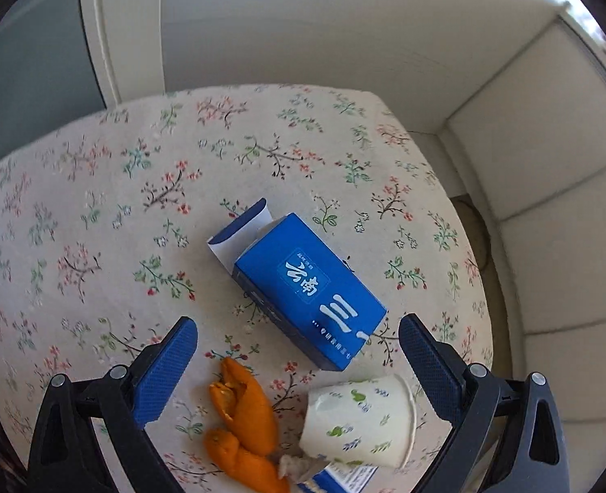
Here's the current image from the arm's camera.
Q1. What's the distance from my viewpoint to the surface at (243, 428) (cm)?
A1. ~14.5cm

Q2. What's the distance from my viewpoint to the surface at (321, 329) (cm)?
A2. ~16.1cm

Q3. What's the distance from my viewpoint to the surface at (308, 152) (cm)?
A3. ~24.6cm

Q4. What's the distance from my viewpoint to the surface at (361, 123) (cm)?
A4. ~28.5cm

Q5. What's the distance from my viewpoint to the surface at (237, 278) (cm)?
A5. ~17.8cm

Q6. What's the distance from my viewpoint to the surface at (391, 200) (cm)?
A6. ~25.2cm

Q7. How far would I have to move to get from the surface at (295, 135) to the surface at (308, 152) in a straight line (cm)?
A7. ~2.6cm

